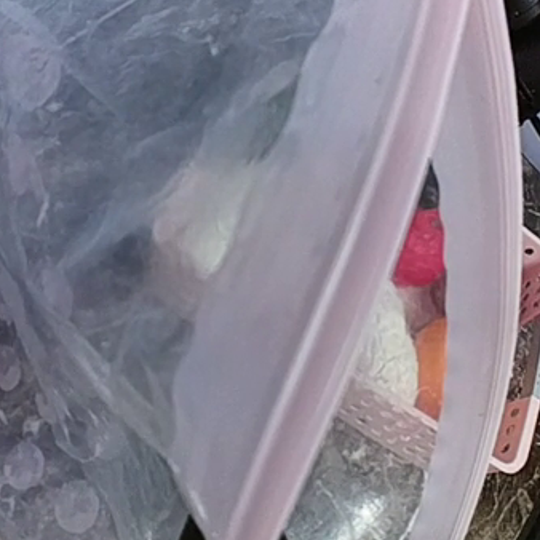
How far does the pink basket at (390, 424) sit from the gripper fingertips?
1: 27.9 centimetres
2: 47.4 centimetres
1: 27.9 centimetres
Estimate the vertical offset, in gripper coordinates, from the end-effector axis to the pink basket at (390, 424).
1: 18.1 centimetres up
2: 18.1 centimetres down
2: 18.1 centimetres down
